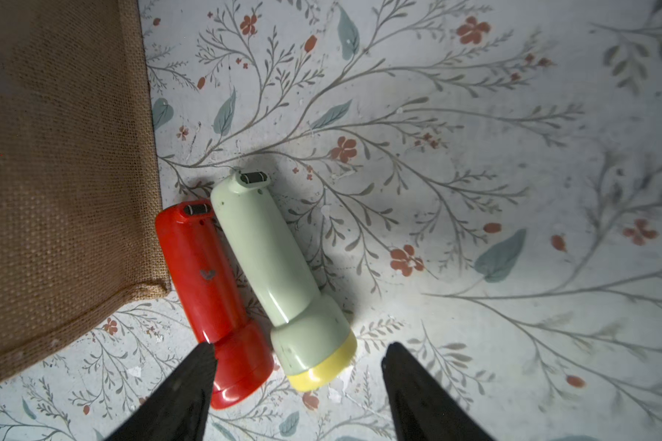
Counting only the direction the gripper points, the red flashlight at 211,289 is ahead of the jaw tips by 5.8 centimetres.
The left/right gap between the gripper fingers and the red flashlight at 211,289 measures 5.8 centimetres left.
For the fingers to line up with the pale green flashlight at 276,274, the hand should shift 1.6 centimetres left.
